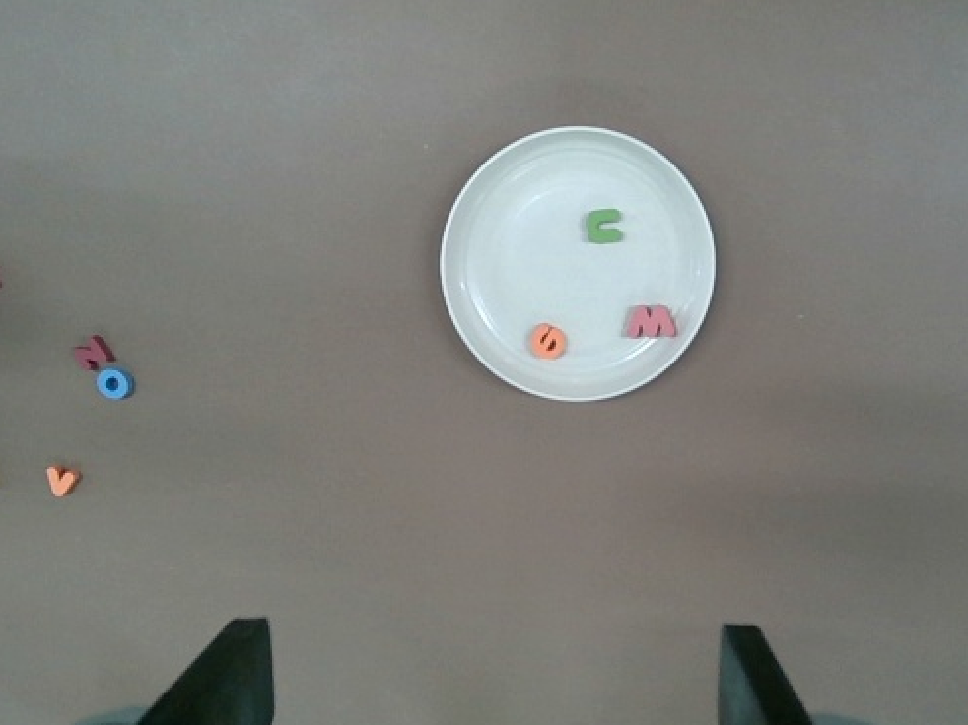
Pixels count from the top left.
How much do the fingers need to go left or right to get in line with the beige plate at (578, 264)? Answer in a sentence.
Seen from the wrist camera, the beige plate at (578, 264) is offset from the fingertips by 3.4 centimeters right.
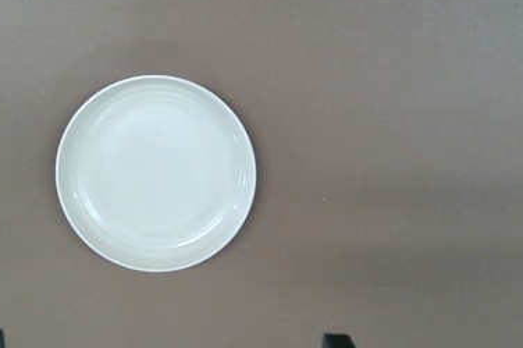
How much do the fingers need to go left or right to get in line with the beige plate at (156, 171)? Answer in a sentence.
Seen from the wrist camera, the beige plate at (156, 171) is offset from the fingertips by 3.4 centimeters left.
